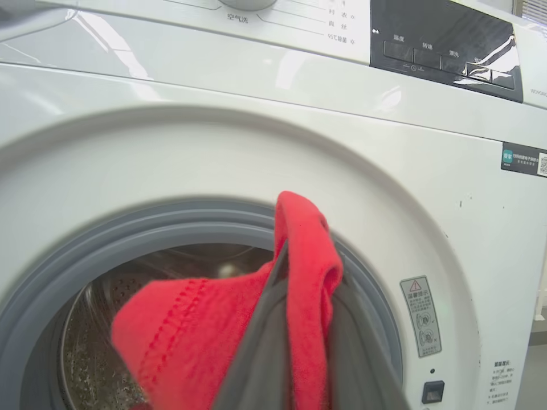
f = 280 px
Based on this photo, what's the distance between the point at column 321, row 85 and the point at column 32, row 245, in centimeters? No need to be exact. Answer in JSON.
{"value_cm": 22}
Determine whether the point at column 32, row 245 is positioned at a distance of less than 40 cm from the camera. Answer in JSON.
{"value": true}
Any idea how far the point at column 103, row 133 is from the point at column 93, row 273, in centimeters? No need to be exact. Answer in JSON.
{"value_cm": 9}
